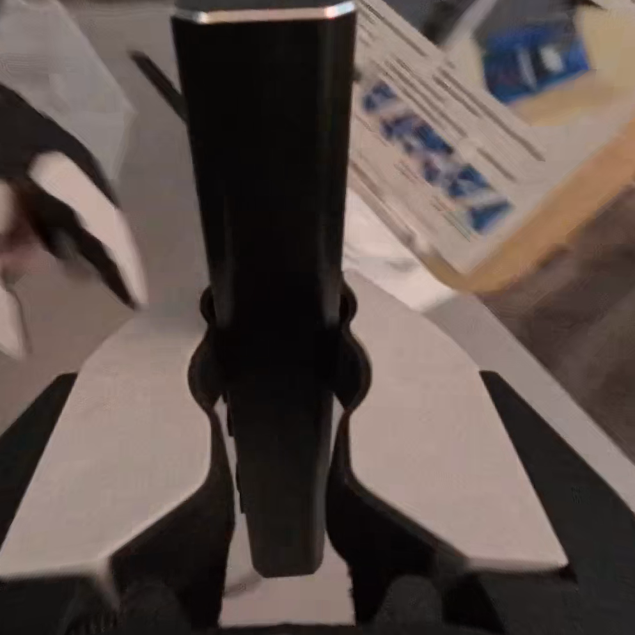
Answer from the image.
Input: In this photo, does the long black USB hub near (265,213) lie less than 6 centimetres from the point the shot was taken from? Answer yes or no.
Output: No.
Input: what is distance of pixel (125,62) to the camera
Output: Approximately 68.5 centimetres.
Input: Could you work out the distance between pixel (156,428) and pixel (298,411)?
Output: Approximately 4.0 centimetres.
